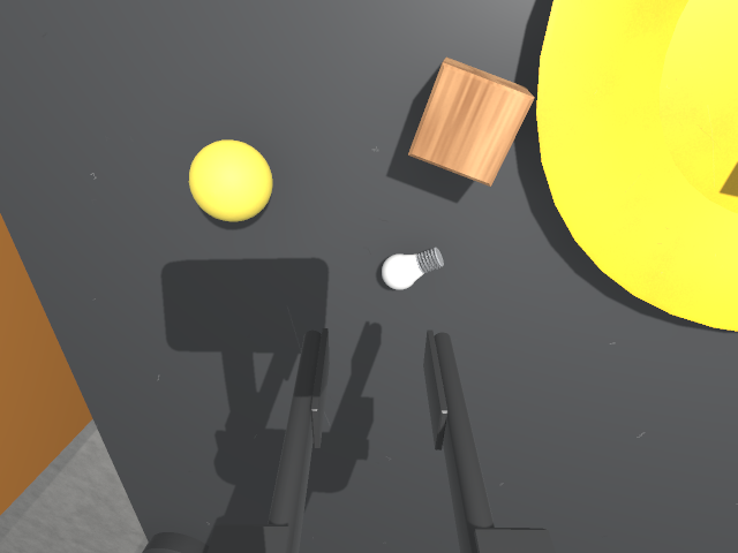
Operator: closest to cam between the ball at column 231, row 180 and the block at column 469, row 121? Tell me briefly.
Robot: The block is closer.
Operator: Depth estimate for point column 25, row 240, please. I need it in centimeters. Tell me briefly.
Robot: 31.7 cm.
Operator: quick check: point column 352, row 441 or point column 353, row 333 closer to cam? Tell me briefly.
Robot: Point column 353, row 333 is the nearer one.
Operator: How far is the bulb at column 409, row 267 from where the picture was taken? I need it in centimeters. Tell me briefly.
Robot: I'd say 25.0 cm.
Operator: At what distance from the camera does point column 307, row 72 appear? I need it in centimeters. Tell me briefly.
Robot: Maybe 22.7 cm.
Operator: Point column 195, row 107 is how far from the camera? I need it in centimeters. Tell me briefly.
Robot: Looks like 24.7 cm.
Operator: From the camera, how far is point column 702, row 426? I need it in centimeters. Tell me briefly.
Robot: Close to 28.4 cm.
